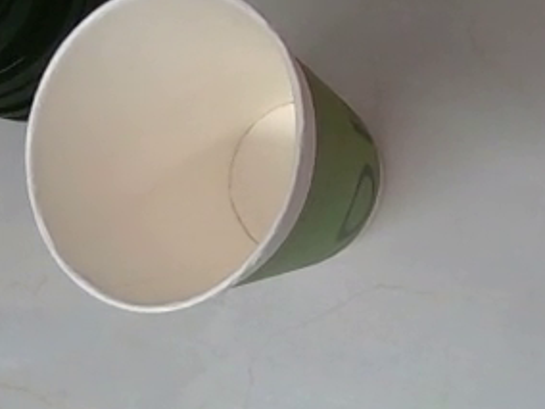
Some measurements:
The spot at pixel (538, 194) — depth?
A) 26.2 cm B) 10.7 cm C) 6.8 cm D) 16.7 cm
A)
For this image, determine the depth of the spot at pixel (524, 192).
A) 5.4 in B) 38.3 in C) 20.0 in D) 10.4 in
D)
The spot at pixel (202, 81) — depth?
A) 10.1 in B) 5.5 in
A)
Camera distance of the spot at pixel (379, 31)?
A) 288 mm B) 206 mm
A)
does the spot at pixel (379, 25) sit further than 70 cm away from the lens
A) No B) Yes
A)
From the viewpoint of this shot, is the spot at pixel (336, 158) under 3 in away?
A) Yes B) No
B)
